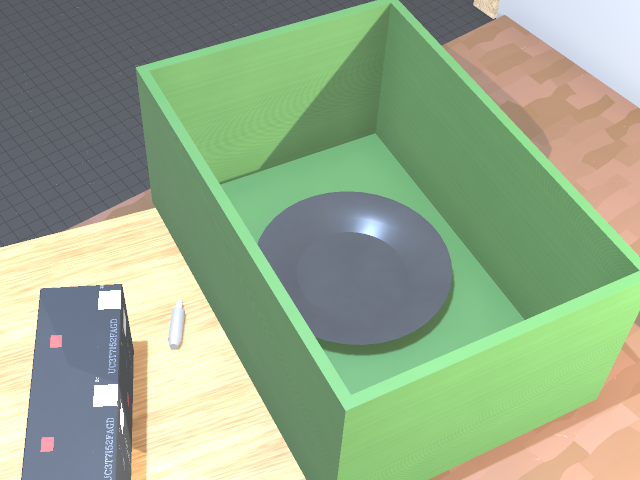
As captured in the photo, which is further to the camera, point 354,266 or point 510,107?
point 510,107

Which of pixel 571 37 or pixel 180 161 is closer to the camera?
pixel 180 161

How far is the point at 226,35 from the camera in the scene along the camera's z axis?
2644 mm

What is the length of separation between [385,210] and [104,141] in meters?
1.534

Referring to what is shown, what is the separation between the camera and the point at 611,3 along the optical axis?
3.479 feet

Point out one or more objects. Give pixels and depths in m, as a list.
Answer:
- plate (358, 266): 0.916 m

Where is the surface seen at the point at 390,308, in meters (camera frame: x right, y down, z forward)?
(0.064, 0.062, 0.885)

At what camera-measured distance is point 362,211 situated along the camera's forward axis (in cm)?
95.1

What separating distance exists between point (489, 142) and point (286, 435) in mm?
304

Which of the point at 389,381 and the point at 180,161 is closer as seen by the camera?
the point at 389,381

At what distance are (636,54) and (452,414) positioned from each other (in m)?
0.545

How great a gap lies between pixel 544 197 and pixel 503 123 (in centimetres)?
7.2

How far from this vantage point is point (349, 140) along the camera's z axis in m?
1.032

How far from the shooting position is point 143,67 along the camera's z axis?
2.756ft

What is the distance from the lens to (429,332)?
2.868 ft

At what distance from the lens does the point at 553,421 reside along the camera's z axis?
0.822m

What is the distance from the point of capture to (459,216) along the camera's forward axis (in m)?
0.935

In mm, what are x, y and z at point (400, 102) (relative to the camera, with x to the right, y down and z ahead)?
(80, -137, 968)
